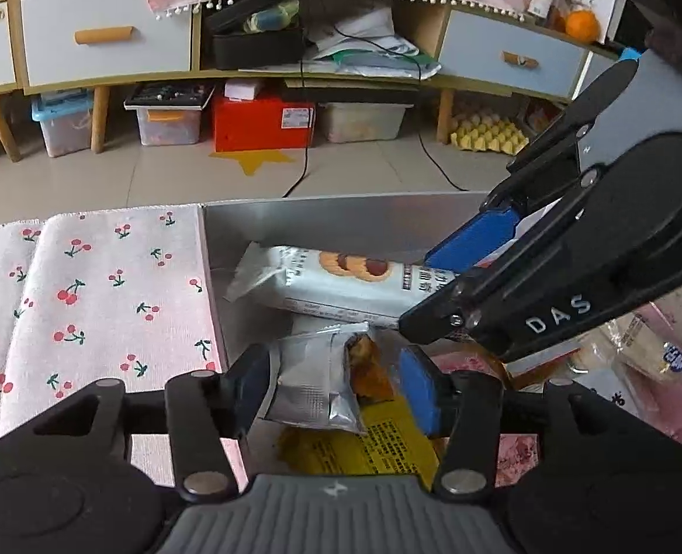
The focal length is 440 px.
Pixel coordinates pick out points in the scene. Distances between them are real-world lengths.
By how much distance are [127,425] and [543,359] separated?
0.646 ft

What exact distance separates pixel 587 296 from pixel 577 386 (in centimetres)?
2.2

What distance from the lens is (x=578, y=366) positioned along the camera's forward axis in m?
0.20

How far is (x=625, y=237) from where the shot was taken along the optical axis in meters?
0.09

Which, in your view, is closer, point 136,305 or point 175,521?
point 175,521

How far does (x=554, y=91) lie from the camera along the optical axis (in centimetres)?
103.0

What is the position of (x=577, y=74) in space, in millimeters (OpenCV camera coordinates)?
(670, -560, 998)

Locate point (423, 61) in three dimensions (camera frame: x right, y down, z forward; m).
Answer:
(0.185, -0.477, 0.873)

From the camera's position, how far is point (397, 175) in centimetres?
96.8

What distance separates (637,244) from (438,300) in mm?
87

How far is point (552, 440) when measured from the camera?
0.230 feet

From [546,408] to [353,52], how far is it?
2.952 feet

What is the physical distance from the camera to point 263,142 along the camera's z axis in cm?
93.3

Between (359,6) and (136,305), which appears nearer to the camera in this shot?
(136,305)

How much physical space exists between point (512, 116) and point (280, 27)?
0.95m

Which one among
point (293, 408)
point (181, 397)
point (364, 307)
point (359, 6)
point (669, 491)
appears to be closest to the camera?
point (669, 491)

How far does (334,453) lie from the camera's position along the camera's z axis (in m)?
0.15

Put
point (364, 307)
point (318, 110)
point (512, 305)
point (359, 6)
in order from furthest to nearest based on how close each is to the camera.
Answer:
point (318, 110) > point (359, 6) > point (364, 307) > point (512, 305)

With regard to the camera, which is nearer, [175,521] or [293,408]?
[175,521]

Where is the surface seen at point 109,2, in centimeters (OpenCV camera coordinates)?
(-43.2, -50.7, 60.7)

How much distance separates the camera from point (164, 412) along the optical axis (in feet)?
0.29

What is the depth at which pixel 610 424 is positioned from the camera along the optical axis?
0.237ft

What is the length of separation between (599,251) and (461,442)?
5.6cm
